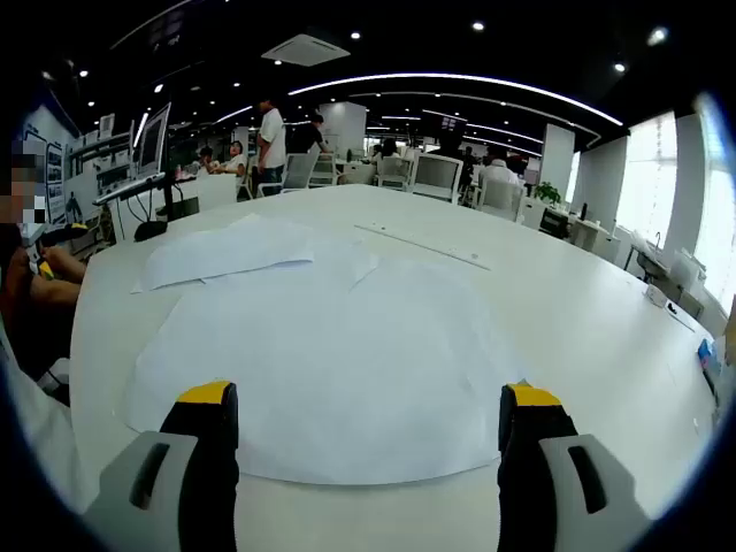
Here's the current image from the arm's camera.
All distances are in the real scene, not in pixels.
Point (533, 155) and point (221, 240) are 6.67m apart.
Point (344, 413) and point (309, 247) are 0.29m apart.
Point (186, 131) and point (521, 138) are 8.67m apart.
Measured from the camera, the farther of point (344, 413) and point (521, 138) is point (521, 138).
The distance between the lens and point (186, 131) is 4.18m.
